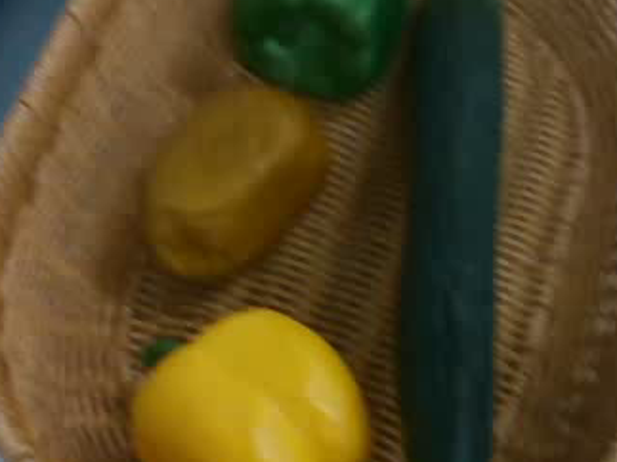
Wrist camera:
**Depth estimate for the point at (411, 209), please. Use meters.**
I'd say 0.434 m.

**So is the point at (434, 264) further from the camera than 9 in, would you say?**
yes

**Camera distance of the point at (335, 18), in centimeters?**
Close to 48.4 cm.

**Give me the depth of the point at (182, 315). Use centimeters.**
Maybe 48.2 cm.

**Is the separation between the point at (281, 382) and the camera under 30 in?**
yes

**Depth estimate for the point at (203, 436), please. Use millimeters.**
Estimated at 384 mm.

